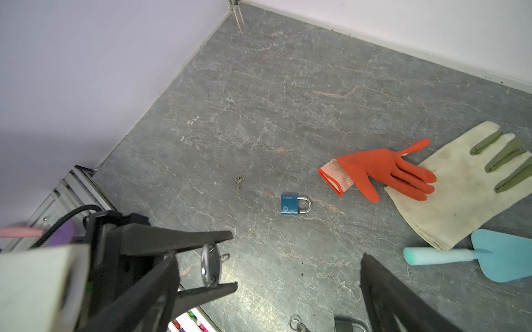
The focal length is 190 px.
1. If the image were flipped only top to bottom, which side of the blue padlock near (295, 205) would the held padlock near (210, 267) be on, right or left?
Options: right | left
left
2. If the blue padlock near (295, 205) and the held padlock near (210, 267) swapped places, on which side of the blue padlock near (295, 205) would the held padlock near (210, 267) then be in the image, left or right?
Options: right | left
right
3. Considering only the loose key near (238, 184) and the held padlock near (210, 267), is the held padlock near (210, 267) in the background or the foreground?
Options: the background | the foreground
the foreground
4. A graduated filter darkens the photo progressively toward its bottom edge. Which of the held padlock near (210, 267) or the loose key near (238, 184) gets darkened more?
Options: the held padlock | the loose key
the held padlock
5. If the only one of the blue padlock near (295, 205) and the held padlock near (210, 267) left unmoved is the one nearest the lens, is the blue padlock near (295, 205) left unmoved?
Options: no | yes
no
